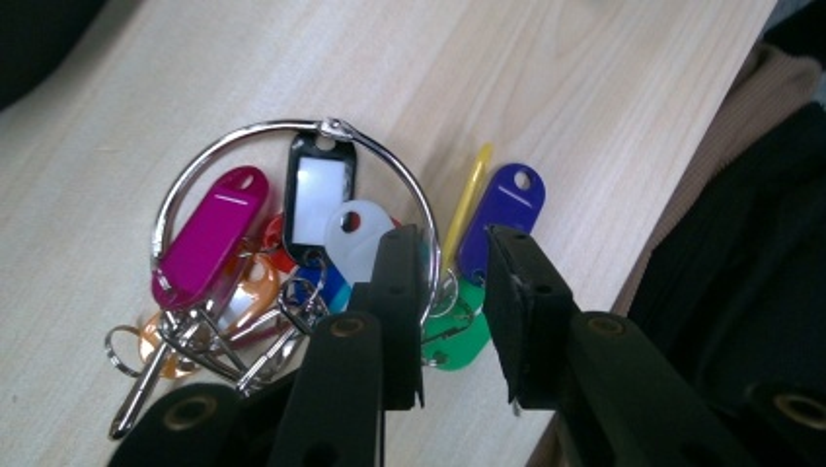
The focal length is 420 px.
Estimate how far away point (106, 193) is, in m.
0.129
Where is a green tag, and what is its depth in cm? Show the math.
Location: (456, 335)
Edges: (436, 311), (482, 348)
Apparent span = sqrt((482 - 436)^2 + (348 - 311)^2) = 59 px
Real span ≈ 2.1 cm
Depth = focal length * real span / apparent span = 420 * 2.1 / 59 = 14.9 cm
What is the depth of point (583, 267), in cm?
16.3
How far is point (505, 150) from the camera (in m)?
0.155
